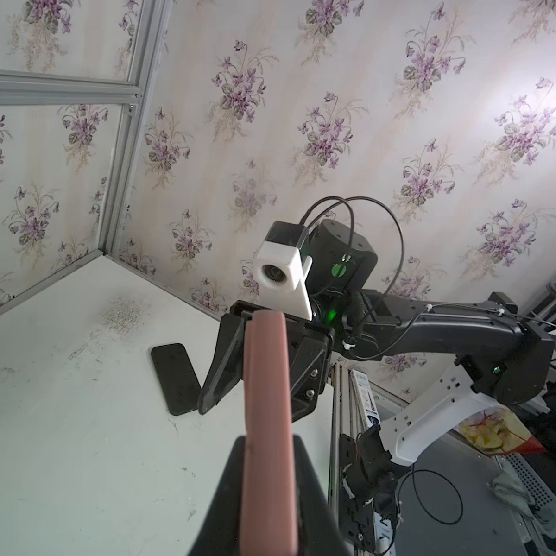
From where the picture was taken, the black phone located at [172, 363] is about 66.6 centimetres away.
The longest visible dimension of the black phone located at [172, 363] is 14.7 centimetres.
